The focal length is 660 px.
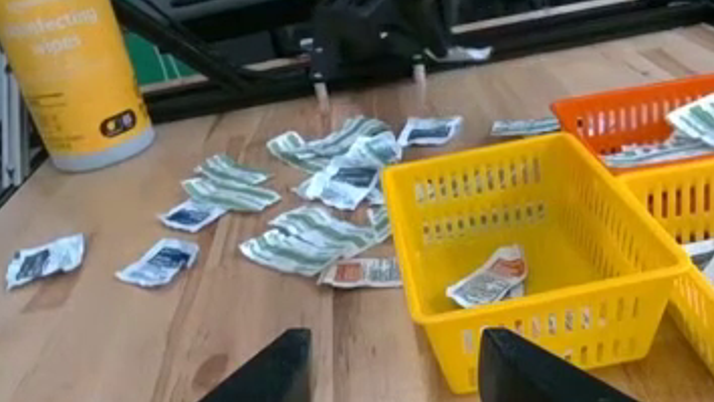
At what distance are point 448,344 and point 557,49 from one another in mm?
547

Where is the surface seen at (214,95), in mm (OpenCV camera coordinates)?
(-161, -117, 746)

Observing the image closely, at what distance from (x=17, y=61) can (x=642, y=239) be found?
560 millimetres

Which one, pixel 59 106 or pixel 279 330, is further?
pixel 59 106

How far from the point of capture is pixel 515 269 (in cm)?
36.5

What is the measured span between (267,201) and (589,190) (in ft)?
0.820

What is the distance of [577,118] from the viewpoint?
1.428 feet

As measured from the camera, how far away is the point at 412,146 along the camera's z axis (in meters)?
0.553

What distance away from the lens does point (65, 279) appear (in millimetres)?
453

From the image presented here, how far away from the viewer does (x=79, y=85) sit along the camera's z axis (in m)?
0.612

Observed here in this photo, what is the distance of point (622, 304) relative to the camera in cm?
26.4

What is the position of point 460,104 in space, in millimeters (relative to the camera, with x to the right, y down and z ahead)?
(97, -90, 625)

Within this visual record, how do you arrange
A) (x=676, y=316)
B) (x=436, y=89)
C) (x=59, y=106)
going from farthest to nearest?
(x=436, y=89)
(x=59, y=106)
(x=676, y=316)

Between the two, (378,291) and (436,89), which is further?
(436,89)

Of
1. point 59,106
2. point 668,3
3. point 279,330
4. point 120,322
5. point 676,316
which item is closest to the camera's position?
point 676,316

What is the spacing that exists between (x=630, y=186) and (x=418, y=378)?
0.144 meters

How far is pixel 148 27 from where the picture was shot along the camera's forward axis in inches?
28.00

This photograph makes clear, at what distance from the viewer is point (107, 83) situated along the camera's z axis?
2.060ft

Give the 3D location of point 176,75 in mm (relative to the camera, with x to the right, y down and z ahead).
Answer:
(-227, -156, 828)

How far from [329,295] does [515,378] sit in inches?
11.76

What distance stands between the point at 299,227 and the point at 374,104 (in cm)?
24.5

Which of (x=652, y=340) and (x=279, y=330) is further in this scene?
(x=279, y=330)

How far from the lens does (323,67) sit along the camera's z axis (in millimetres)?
721
